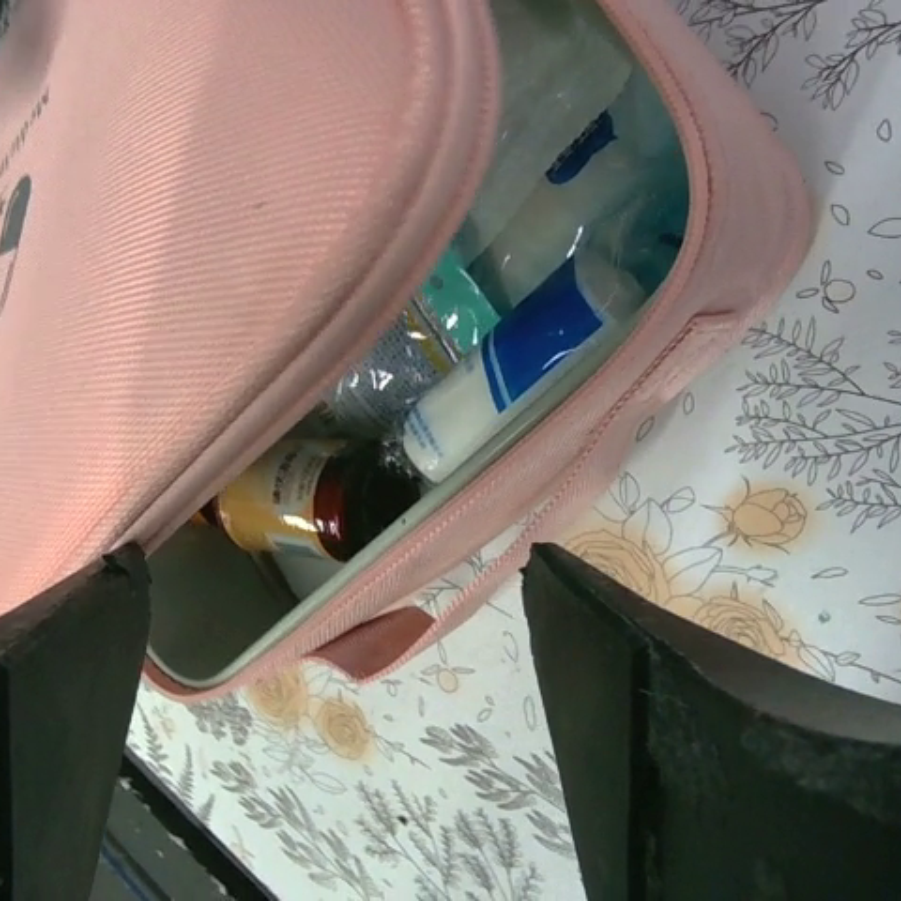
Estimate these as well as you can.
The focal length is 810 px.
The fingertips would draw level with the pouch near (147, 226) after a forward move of 0.055 meters.
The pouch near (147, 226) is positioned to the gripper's left.
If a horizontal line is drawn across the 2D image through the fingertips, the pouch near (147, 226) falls above it.
